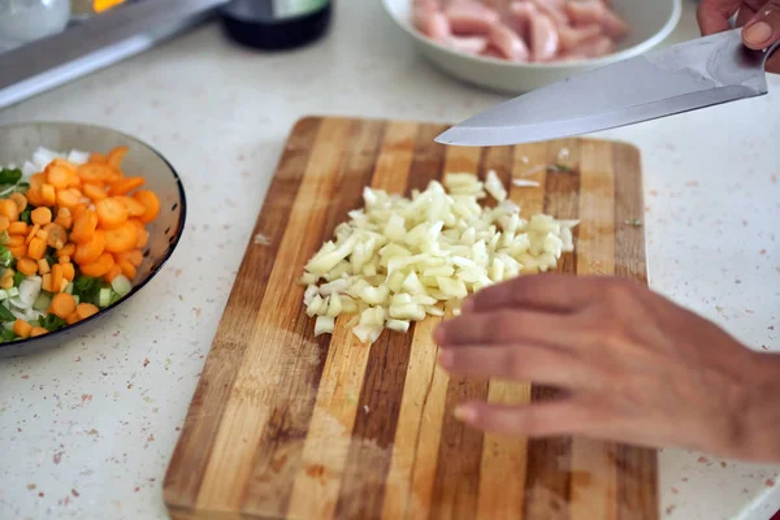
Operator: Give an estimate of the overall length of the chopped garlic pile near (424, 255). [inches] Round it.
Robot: I'd put the chopped garlic pile near (424, 255) at 6in.
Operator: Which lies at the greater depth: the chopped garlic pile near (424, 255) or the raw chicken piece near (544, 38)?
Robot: The raw chicken piece, it's more distant.
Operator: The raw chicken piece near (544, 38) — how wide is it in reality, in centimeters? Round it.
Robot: Roughly 2cm.
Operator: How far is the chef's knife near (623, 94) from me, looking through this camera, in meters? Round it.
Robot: Close to 0.67m.
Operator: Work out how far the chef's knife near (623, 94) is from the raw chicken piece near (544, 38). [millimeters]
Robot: The distance is about 162mm.
